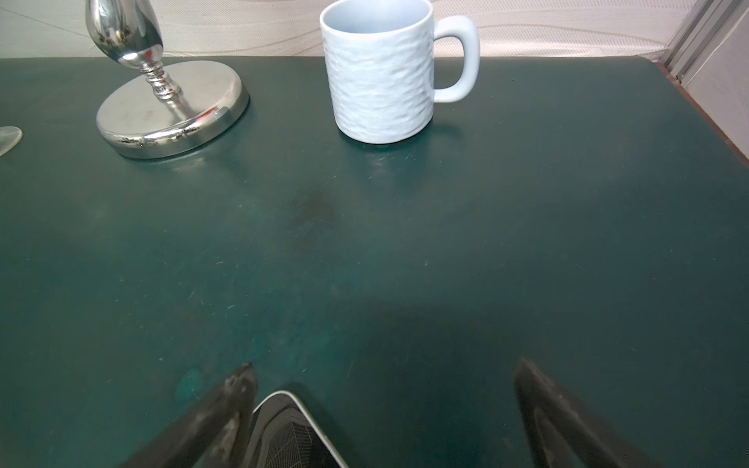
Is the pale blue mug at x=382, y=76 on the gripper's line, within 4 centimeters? no
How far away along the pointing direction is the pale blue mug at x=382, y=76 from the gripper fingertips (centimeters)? 19.0 centimeters
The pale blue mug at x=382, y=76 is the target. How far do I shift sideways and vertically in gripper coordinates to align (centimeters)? left 0.2 centimeters, up 9.6 centimeters
